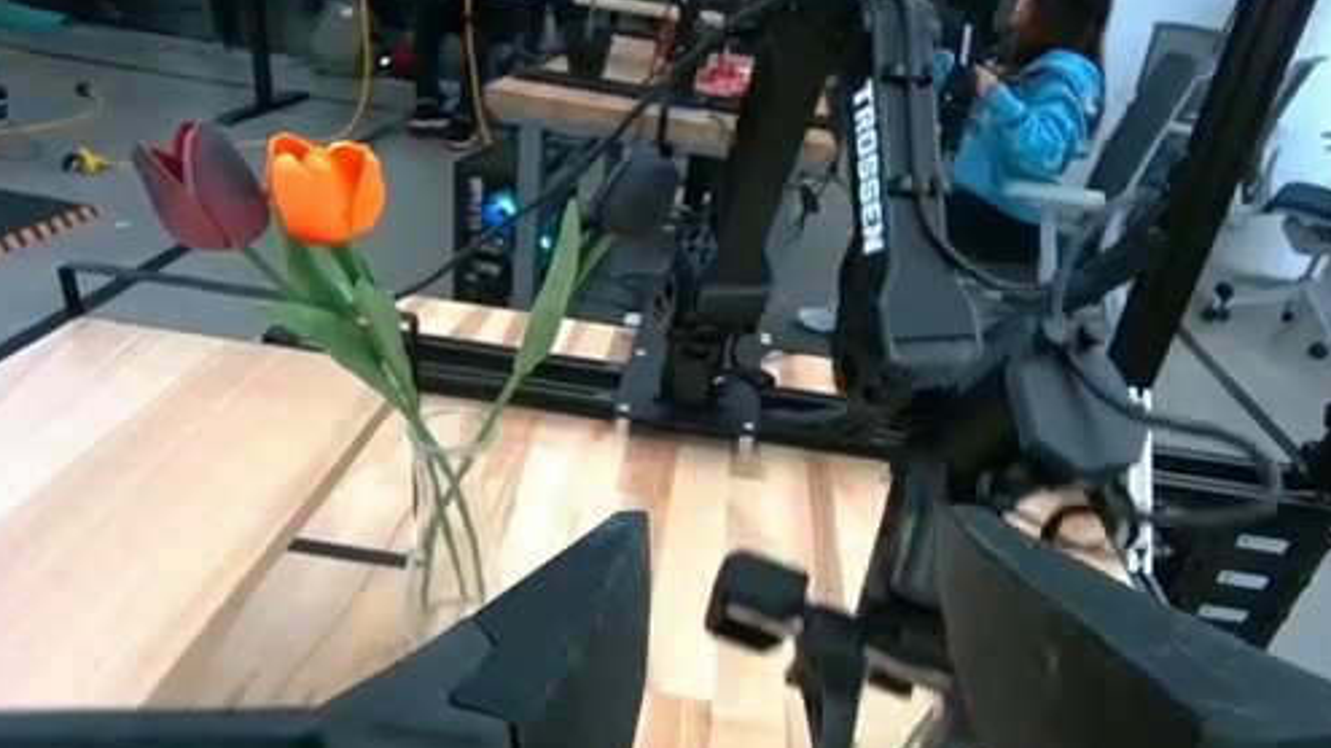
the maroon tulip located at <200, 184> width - 3.6 cm
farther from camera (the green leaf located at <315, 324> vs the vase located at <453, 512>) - the vase
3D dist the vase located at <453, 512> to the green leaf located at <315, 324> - 16.6 cm
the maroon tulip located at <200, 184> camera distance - 31.5 cm
